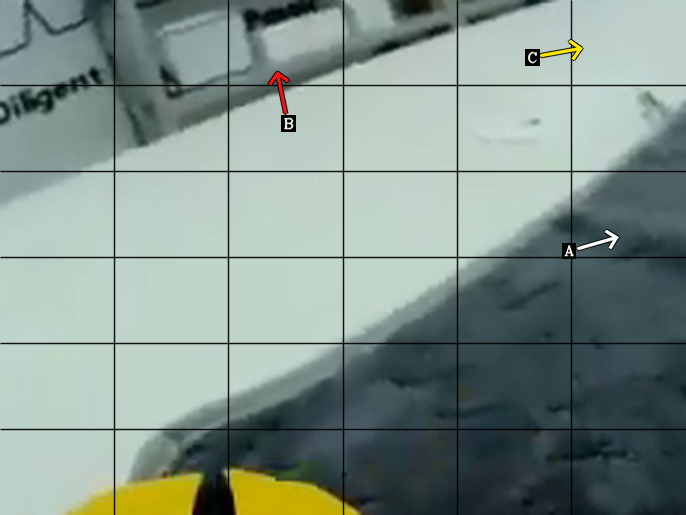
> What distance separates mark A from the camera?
196 mm
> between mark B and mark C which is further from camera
Mark B
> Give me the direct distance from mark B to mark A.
2154 mm
